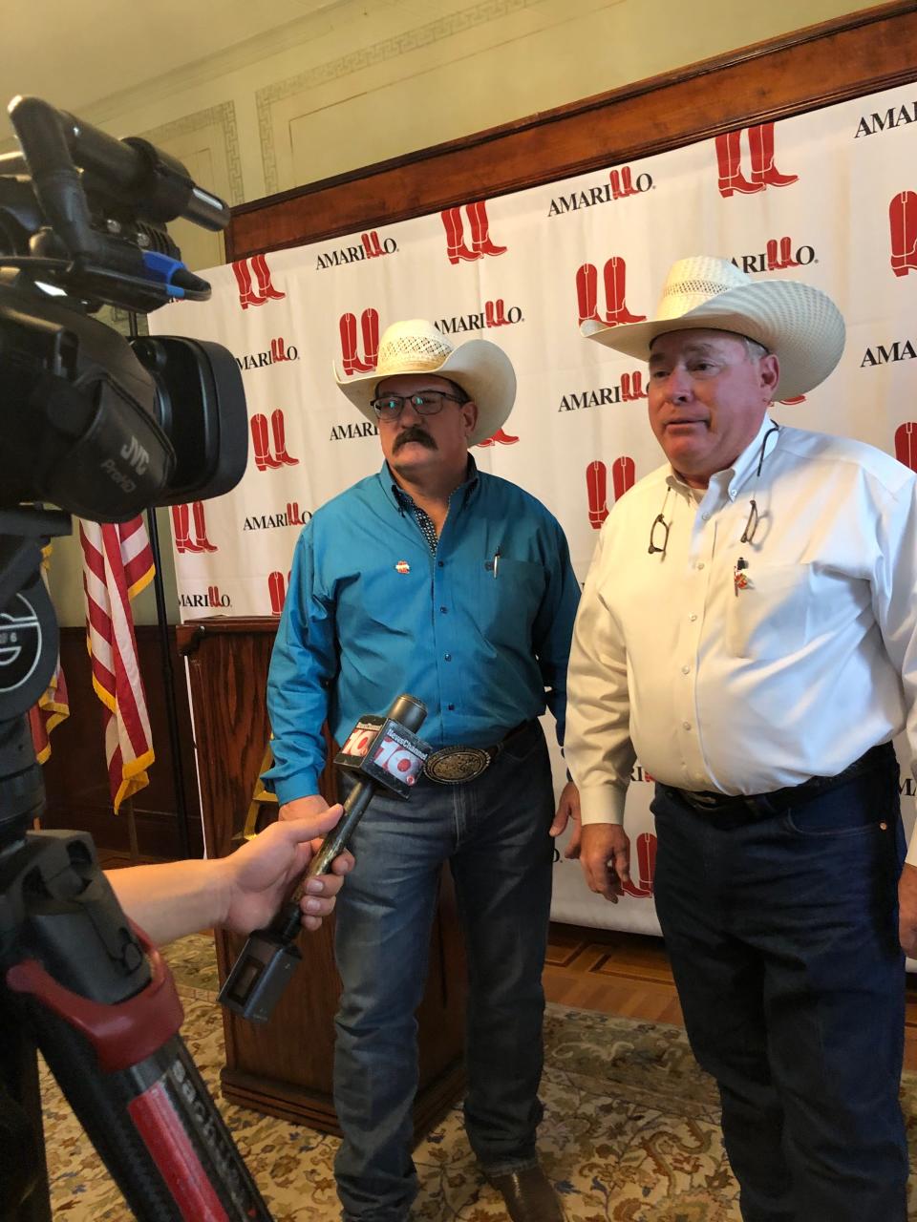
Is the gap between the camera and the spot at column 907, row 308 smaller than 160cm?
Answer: no
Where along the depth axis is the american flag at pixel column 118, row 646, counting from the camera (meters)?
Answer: 3.341m
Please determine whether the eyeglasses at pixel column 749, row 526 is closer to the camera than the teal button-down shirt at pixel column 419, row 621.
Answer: yes
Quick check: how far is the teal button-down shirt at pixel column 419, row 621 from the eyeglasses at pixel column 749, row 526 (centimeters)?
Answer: 53.4cm
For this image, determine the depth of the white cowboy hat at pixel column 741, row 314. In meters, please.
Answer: 1.674m
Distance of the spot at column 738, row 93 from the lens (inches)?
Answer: 98.2in
